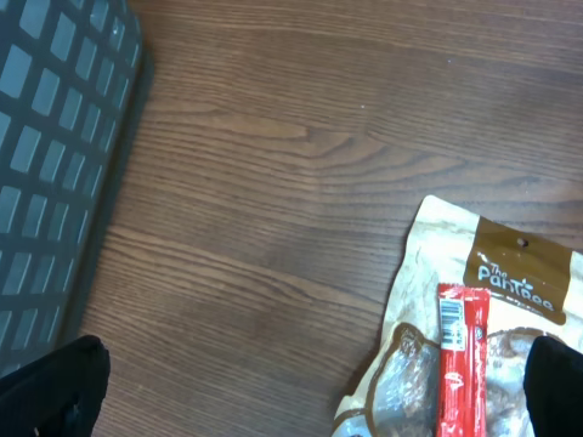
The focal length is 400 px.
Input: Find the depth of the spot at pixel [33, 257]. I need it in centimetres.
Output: 25.9 cm
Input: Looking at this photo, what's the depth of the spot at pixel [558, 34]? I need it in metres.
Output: 0.312 m
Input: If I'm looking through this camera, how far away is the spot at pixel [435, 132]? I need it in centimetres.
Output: 31.5 cm
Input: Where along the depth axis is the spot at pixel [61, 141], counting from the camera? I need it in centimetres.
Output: 26.2 cm
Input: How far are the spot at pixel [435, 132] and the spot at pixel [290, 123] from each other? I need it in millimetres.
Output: 121 mm
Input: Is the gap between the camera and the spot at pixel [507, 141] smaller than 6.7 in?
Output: No
